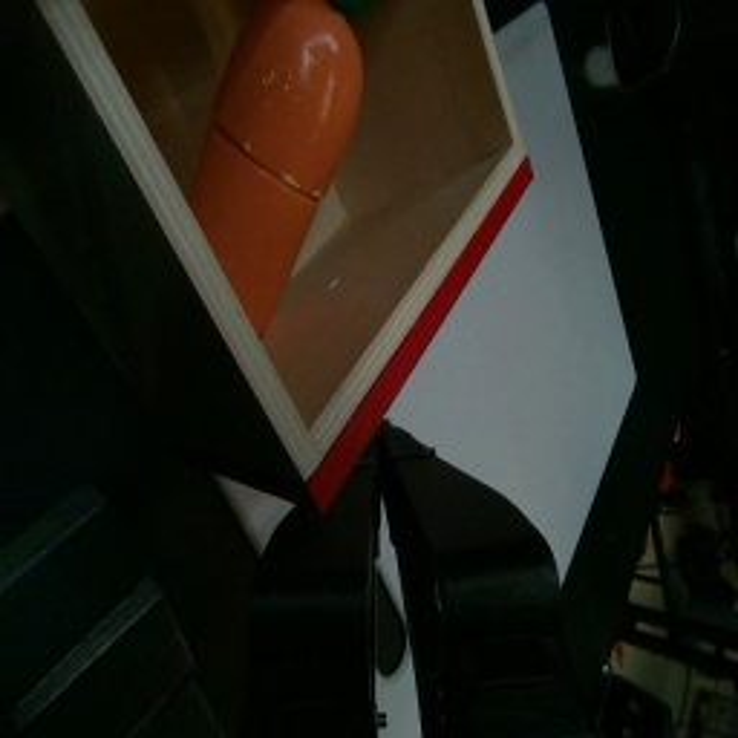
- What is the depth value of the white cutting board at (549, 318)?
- 34.9 centimeters, roughly.
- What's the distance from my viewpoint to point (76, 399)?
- Point (76, 399) sits about 15.5 centimeters away.
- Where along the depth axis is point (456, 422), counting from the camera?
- That's 27.7 centimeters.
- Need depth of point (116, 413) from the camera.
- About 16.3 centimeters.
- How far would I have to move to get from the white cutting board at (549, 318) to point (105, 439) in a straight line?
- About 30.4 centimeters, straight-line.
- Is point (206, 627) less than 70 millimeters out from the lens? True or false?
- false
